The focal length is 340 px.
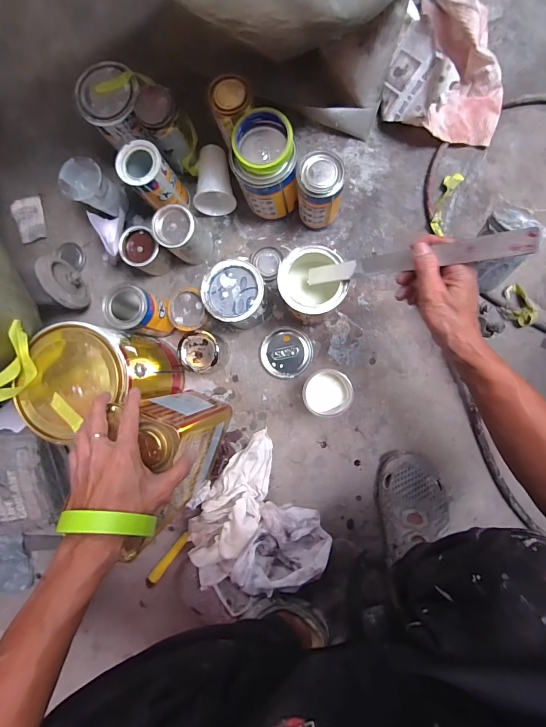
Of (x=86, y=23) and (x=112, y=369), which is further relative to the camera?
(x=86, y=23)

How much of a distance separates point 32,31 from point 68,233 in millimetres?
447

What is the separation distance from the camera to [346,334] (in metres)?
0.626

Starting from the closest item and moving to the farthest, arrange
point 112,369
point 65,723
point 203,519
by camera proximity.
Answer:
point 65,723 → point 112,369 → point 203,519

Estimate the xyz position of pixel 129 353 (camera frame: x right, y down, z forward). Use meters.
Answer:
(-0.203, -0.016, 0.491)

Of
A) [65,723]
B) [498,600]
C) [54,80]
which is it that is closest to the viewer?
[498,600]

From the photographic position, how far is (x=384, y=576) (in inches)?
23.87

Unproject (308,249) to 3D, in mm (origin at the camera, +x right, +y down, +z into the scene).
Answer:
(55, -173, 505)

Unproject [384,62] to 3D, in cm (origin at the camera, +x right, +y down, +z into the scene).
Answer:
(18.2, -48.8, 52.3)

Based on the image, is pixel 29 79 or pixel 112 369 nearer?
pixel 112 369

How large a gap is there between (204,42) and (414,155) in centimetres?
46.1

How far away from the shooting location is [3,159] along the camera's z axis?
2.456ft

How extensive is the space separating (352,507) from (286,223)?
54.8cm

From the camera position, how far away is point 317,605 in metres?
0.637

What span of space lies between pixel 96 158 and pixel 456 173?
729mm

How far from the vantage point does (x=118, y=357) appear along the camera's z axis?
46.6cm

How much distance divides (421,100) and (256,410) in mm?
616

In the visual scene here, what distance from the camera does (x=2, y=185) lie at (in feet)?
2.445

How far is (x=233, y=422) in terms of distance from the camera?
0.657 meters

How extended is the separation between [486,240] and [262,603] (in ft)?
2.061

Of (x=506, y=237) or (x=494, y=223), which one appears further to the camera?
(x=494, y=223)

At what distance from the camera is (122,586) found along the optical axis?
69.4 cm

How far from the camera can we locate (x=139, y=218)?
0.692 metres
